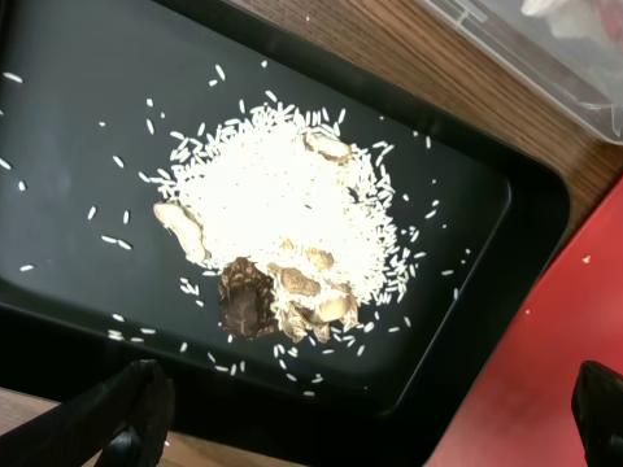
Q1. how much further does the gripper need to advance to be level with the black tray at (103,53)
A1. approximately 12.7 cm

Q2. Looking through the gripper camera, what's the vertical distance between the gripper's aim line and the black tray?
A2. 6.3 cm up

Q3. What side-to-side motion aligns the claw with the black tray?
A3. 11.8 cm left

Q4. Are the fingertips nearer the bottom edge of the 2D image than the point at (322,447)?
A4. no

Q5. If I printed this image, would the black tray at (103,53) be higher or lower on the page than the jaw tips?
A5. higher

